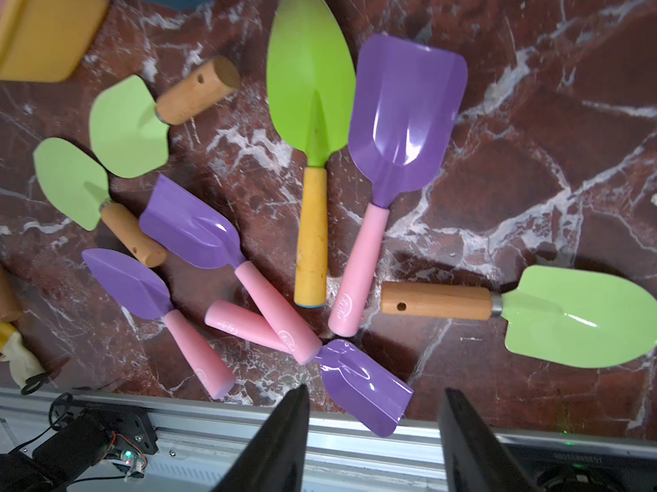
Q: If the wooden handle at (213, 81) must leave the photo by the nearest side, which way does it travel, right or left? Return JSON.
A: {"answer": "left"}
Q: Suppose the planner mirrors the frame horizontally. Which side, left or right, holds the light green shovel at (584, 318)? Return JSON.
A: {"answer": "left"}
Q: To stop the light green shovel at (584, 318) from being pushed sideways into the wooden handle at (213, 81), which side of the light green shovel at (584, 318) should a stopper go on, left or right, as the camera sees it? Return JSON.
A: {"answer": "left"}
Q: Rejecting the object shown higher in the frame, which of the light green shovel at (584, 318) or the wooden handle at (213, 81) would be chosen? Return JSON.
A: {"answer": "the light green shovel"}
